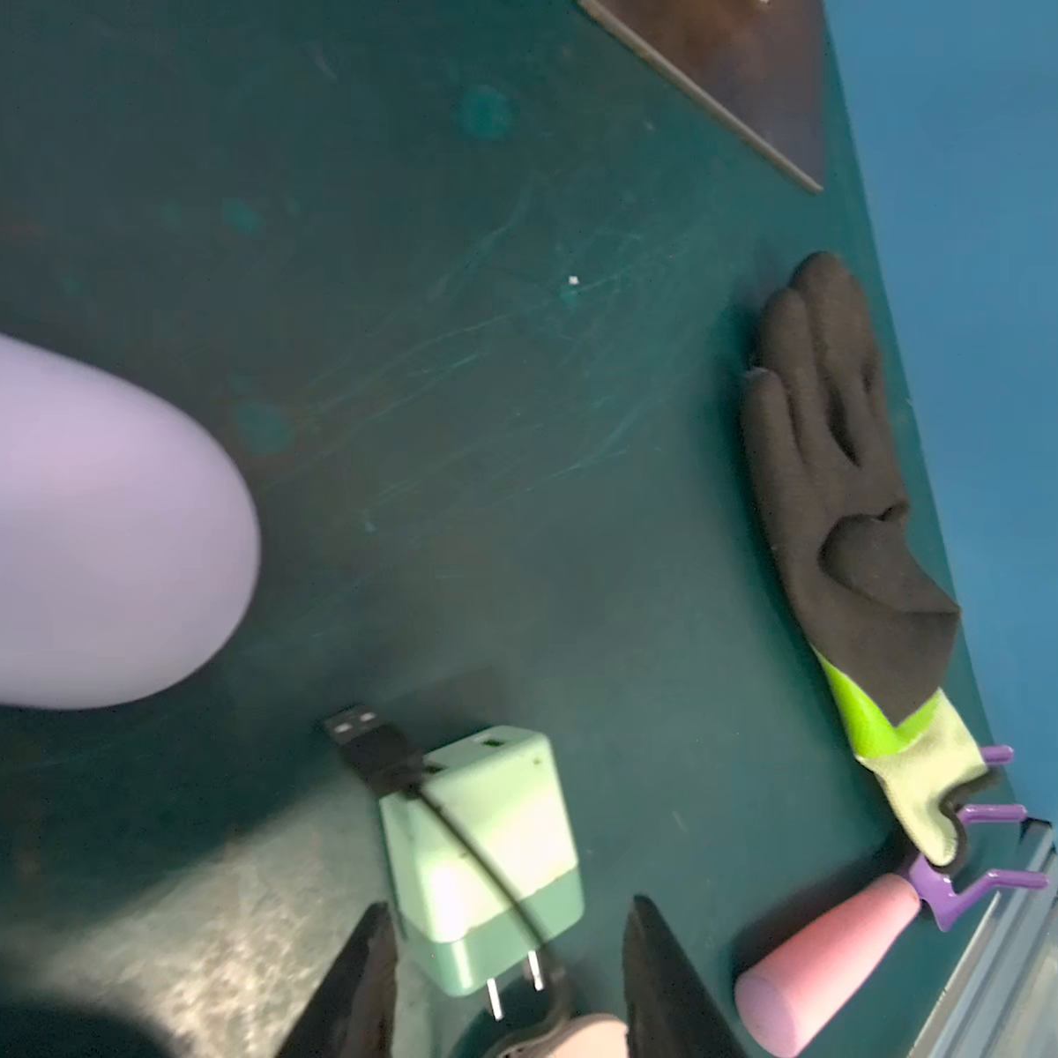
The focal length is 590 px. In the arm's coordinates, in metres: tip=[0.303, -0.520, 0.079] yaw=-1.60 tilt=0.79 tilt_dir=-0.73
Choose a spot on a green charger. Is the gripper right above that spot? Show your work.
Green charger: at (494, 780)
Spot straight below the gripper: (393, 829)
Gap right in the picture ≈ 0.022 m
Gap up in the picture ≈ 0.010 m
Picture right, in the arm's axes = (cos(yaw), sin(yaw)) = (cos(-1.60), sin(-1.60)) = (-0.029, -1.000)
Picture up, in the arm's axes = (-sin(yaw), cos(yaw)) = (1.000, -0.029)
Move = gap right × picture right + gap up × picture up = 0.022 × (-0.029, -1.000) + 0.010 × (1.000, -0.029) = (0.009, -0.022) m
New position = tip + move = (0.303, -0.520) + (0.009, -0.022) = (0.312, -0.542) m
Distance to move = √(0.009² + (-0.022)²) = 0.024 m
Lined up (within 0.02 m)? 0.024 ≥ 0.02, so no
